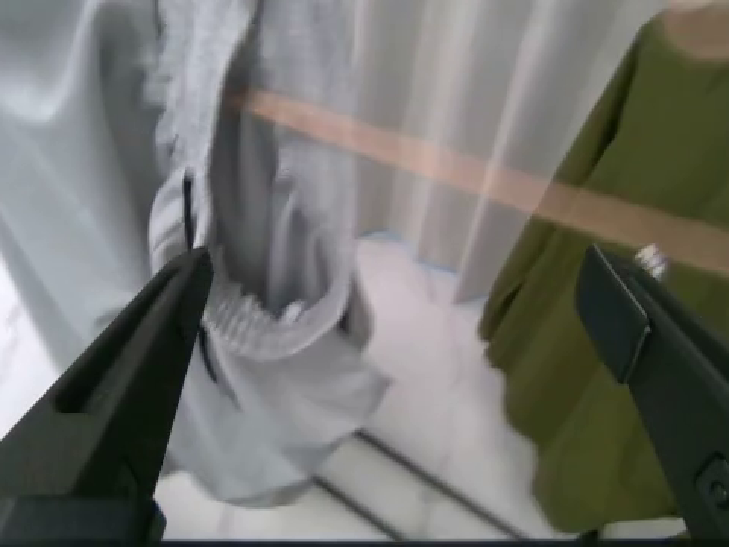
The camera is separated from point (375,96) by 127.4 cm.
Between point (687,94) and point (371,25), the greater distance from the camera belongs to point (371,25).
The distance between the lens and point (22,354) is 121.3 cm.
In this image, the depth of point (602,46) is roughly 90.8 cm.
